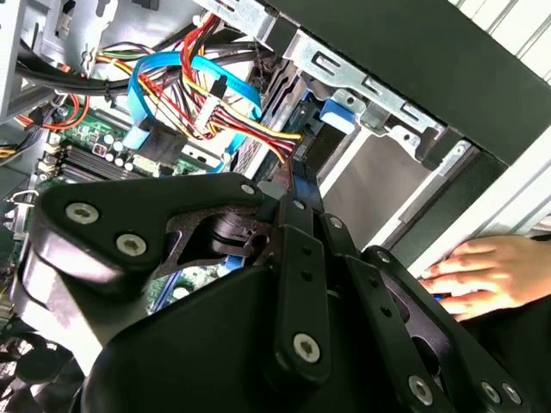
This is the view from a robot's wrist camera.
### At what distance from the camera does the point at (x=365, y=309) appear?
84 mm

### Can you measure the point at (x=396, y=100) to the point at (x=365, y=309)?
103 mm

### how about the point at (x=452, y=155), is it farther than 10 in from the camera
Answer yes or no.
no

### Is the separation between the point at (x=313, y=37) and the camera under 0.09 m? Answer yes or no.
no

